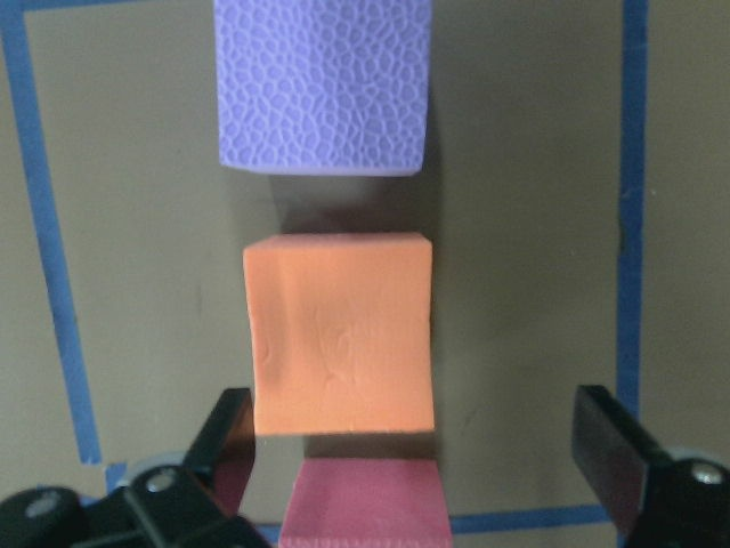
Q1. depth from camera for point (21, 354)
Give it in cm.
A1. 23.1 cm or so.

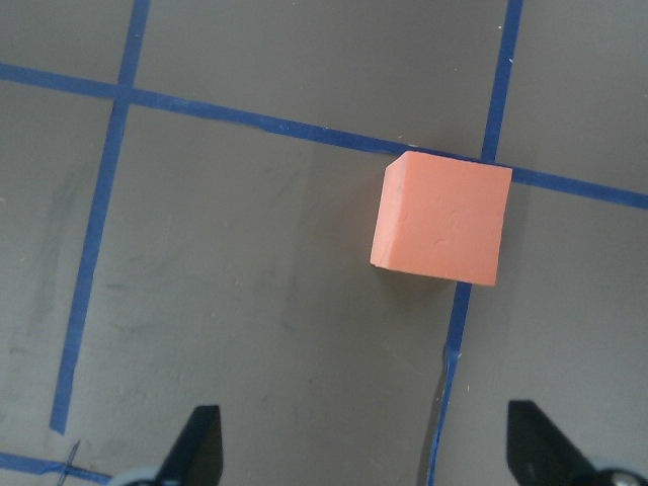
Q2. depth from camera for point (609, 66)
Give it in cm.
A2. 30.6 cm or so.

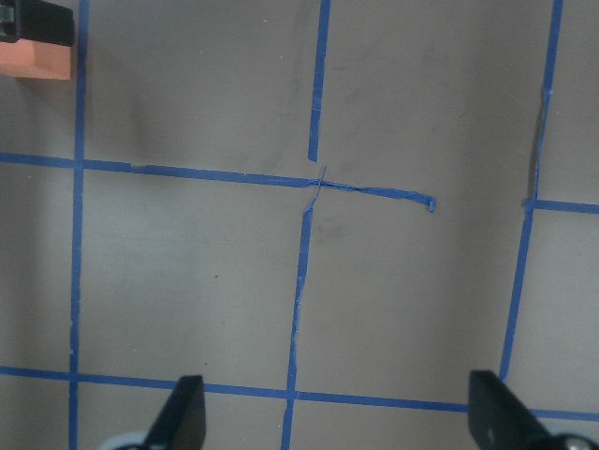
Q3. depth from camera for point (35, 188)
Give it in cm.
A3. 45.7 cm or so.

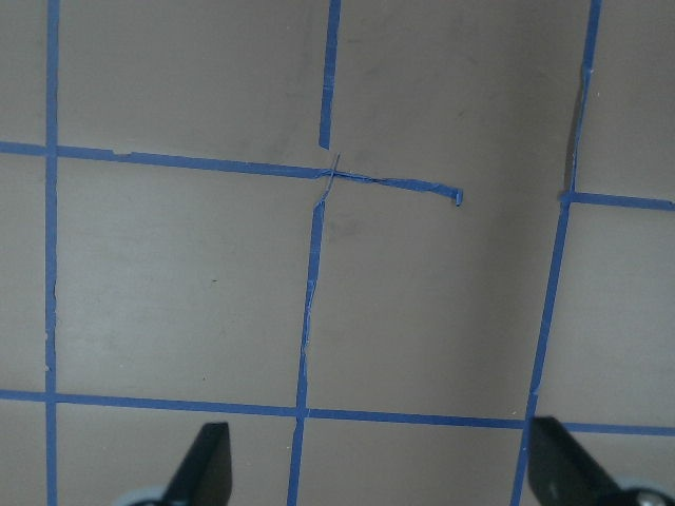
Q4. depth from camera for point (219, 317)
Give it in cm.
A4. 47.1 cm or so.

